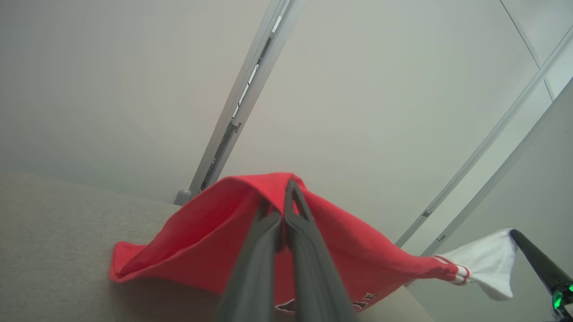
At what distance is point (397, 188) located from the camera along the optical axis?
96.0cm

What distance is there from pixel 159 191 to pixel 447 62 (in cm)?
101.4

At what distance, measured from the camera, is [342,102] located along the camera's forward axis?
696mm

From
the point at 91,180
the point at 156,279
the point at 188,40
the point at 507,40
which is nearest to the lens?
the point at 156,279

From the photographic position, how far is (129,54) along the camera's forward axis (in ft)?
1.566

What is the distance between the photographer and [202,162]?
0.650 meters

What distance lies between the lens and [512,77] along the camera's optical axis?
0.855 m

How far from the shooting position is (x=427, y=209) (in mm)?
1086

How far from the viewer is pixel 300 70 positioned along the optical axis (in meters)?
0.613

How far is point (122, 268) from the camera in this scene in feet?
0.742

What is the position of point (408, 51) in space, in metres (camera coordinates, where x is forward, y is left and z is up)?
(0.676, -0.379, 0.322)

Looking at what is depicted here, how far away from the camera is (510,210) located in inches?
38.01

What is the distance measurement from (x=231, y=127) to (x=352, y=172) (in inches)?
18.77

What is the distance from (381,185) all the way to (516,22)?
0.762m

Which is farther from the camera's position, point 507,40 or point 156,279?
point 507,40

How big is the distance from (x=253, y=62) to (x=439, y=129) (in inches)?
30.02

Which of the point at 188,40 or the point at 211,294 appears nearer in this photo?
the point at 211,294

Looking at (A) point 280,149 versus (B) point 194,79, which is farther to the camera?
(A) point 280,149

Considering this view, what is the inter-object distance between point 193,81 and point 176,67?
4.8 centimetres

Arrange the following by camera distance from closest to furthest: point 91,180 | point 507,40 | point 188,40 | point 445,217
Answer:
point 188,40 → point 91,180 → point 507,40 → point 445,217

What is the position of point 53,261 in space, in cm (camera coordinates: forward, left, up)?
(21.1, 23.5, -10.7)

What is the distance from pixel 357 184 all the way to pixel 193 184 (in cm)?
60.0

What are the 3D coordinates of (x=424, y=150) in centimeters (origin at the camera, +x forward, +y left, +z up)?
(89.6, -56.1, 2.3)
